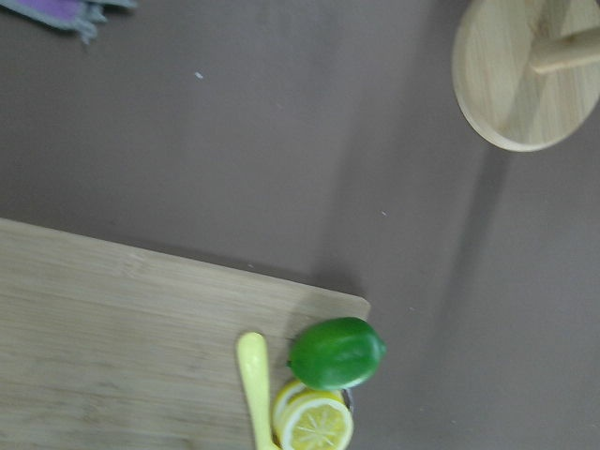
3D dist the spot at pixel 98,181 to the spot at pixel 506,261:
349 millimetres.
the spot at pixel 343,28 to the spot at pixel 576,341 dist:
374 millimetres.
the spot at pixel 576,341 or the spot at pixel 527,77 farther away:
The spot at pixel 576,341.
the spot at pixel 226,244 or the spot at pixel 506,261 in front:
The spot at pixel 226,244.
depth to the spot at pixel 98,181:
305 millimetres.
